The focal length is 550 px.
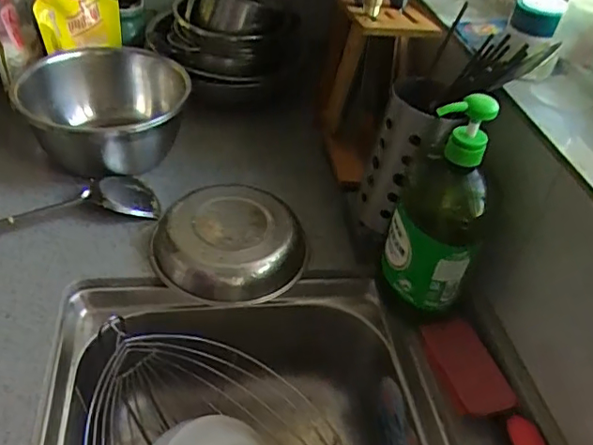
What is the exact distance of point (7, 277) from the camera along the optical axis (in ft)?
2.124

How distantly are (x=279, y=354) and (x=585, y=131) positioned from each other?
44.2 centimetres

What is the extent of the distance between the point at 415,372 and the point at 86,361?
409mm

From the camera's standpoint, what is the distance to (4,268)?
656mm

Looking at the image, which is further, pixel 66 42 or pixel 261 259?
pixel 66 42

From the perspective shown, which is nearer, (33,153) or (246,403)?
(246,403)

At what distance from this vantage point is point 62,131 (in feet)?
2.354

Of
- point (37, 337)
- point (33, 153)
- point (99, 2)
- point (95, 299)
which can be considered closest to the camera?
point (37, 337)

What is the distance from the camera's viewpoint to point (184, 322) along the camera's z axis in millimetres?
695

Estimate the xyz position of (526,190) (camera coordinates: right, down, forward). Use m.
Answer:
(0.235, -0.033, 0.575)

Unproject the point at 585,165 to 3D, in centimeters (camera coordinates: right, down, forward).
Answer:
(25.5, -5.0, 50.0)

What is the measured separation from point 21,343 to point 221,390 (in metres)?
0.257

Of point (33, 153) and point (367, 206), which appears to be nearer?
point (367, 206)

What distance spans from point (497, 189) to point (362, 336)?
246 millimetres

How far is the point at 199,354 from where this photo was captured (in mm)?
677

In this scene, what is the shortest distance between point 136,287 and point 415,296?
1.094 ft

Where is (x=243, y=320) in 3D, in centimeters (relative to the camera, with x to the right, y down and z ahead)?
(-6.9, 12.7, 70.2)

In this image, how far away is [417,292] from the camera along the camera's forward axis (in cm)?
62.2

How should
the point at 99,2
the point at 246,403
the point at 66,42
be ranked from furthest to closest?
1. the point at 99,2
2. the point at 66,42
3. the point at 246,403

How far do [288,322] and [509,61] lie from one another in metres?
0.399

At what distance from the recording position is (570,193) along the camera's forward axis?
1.737ft

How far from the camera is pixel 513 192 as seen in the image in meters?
0.591

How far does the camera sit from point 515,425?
0.527m
